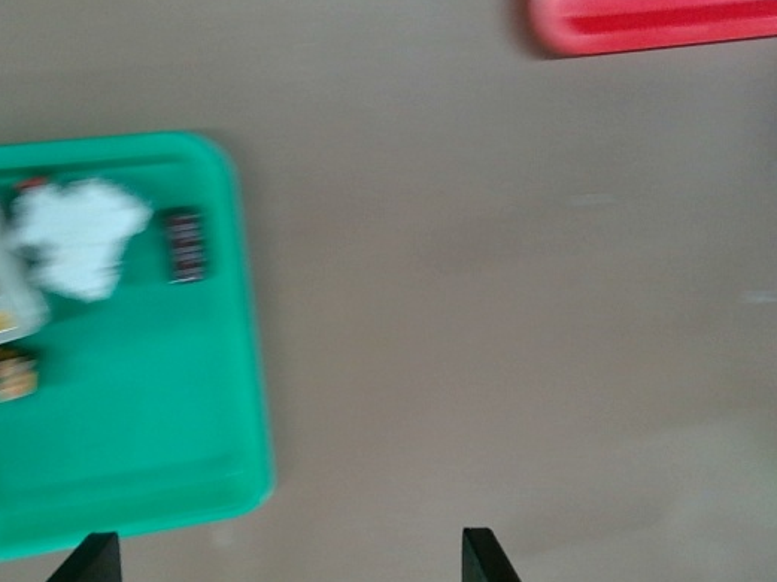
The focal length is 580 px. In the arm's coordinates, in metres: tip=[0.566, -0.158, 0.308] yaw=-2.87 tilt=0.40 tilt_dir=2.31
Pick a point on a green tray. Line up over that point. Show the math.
Green tray: at (139, 437)
Going straight down, the gripper lands at: (238, 236)
Error right in the picture ≈ -0.100 m
Error up in the picture ≈ -0.176 m
Picture right, in the arm's axes = (cos(yaw), sin(yaw)) = (cos(-2.87), sin(-2.87)) = (-0.963, -0.268)
Picture up, in the arm's axes = (-sin(yaw), cos(yaw)) = (0.268, -0.963)
Move = error right × picture right + error up × picture up = -0.100 × (-0.963, -0.268) + (-0.176) × (0.268, -0.963) = (0.049, 0.196) m
Target = tip + move = (0.566, -0.158) + (0.049, 0.196) = (0.615, 0.038) m
Length of the move = √(0.049² + 0.196²) = 0.202 m
Lined up before moving (within 0.02 m)? 0.202 ≥ 0.02, so no
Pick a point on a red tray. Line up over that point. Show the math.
Red tray: at (592, 5)
Going straight down, the gripper lands at: (238, 236)
Error right in the picture ≈ 0.272 m
Error up in the picture ≈ 0.150 m
Picture right, in the arm's axes = (cos(yaw), sin(yaw)) = (cos(-2.87), sin(-2.87)) = (-0.963, -0.268)
Picture up, in the arm's axes = (-sin(yaw), cos(yaw)) = (0.268, -0.963)
Move = error right × picture right + error up × picture up = 0.272 × (-0.963, -0.268) + 0.150 × (0.268, -0.963) = (-0.222, -0.217) m
Target = tip + move = (0.566, -0.158) + (-0.222, -0.217) = (0.344, -0.375) m
Length of the move = √((-0.222)² + (-0.217)²) = 0.310 m
Lined up before moving (within 0.02 m)? 0.310 ≥ 0.02, so no
